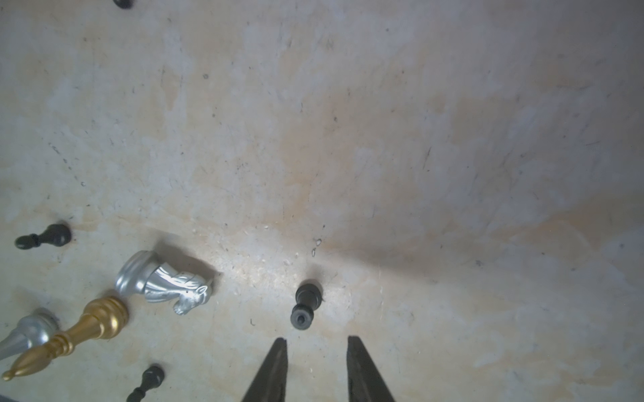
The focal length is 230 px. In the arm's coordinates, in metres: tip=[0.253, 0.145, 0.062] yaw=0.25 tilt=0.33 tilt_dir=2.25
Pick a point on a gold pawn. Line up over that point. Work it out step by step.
Gold pawn: at (104, 319)
Spot straight below the gripper: (330, 280)
Error right in the picture ≈ -0.154 m
Error up in the picture ≈ -0.031 m
Picture right, in the arm's axes = (cos(yaw), sin(yaw)) = (cos(0.25), sin(0.25)) = (0.969, 0.247)
Picture up, in the arm's axes = (-sin(yaw), cos(yaw)) = (-0.247, 0.969)
Move = error right × picture right + error up × picture up = -0.154 × (0.969, 0.247) + (-0.031) × (-0.247, 0.969) = (-0.142, -0.068) m
New position = tip + move = (0.253, 0.145) + (-0.142, -0.068) = (0.111, 0.077) m
Length of the move = √((-0.142)² + (-0.068)²) = 0.157 m
Lined up before moving (within 0.02 m)? 0.157 ≥ 0.02, so no
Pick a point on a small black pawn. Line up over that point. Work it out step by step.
Small black pawn: at (57, 236)
Spot straight below the gripper: (330, 280)
Error right in the picture ≈ -0.192 m
Error up in the picture ≈ 0.020 m
Picture right, in the arm's axes = (cos(yaw), sin(yaw)) = (cos(0.25), sin(0.25)) = (0.969, 0.247)
Picture up, in the arm's axes = (-sin(yaw), cos(yaw)) = (-0.247, 0.969)
Move = error right × picture right + error up × picture up = -0.192 × (0.969, 0.247) + 0.020 × (-0.247, 0.969) = (-0.191, -0.028) m
New position = tip + move = (0.253, 0.145) + (-0.191, -0.028) = (0.062, 0.117) m
Length of the move = √((-0.191)² + (-0.028)²) = 0.193 m
Lined up before moving (within 0.02 m)? 0.193 ≥ 0.02, so no
